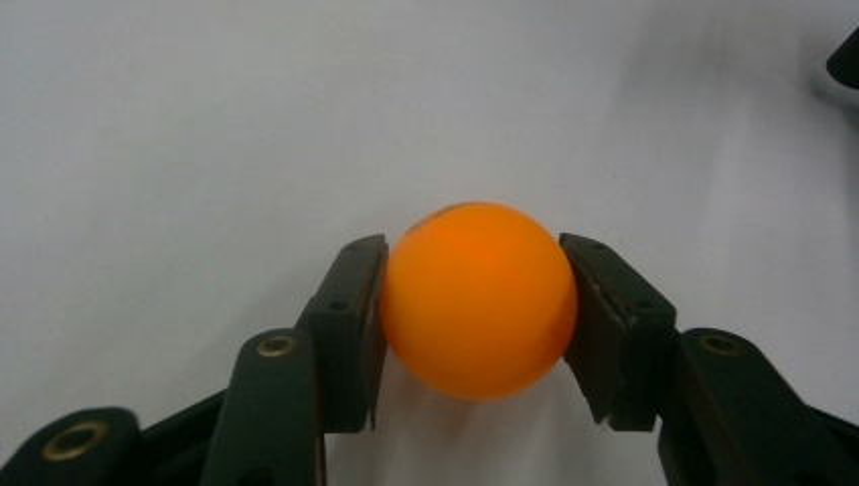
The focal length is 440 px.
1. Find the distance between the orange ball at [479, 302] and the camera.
about 7.2 centimeters
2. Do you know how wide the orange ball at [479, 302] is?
about 3.6 centimeters
